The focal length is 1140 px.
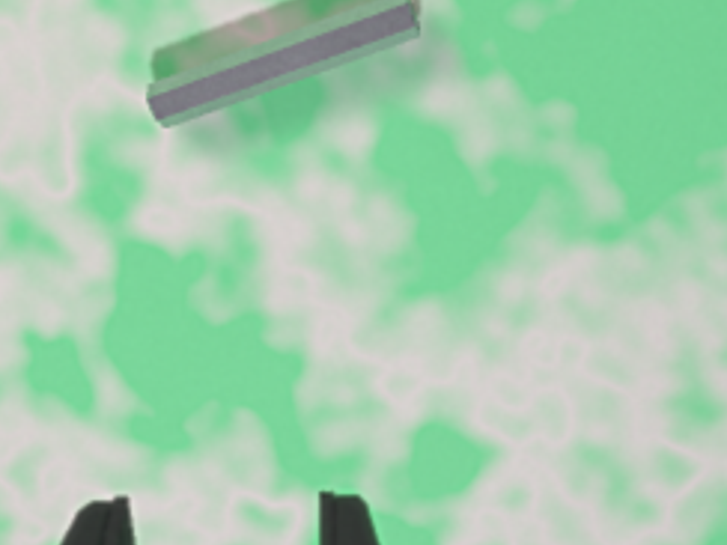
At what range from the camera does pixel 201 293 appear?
19.7 cm

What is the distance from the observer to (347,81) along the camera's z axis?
184 mm

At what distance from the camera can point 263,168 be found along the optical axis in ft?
0.622

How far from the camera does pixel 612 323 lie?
19.2 cm

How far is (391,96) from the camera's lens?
184 mm

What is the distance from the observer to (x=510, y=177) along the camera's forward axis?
18.7 centimetres

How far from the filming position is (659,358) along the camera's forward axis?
0.634 feet

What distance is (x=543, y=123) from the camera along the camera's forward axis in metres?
0.184

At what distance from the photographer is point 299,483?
20.6cm
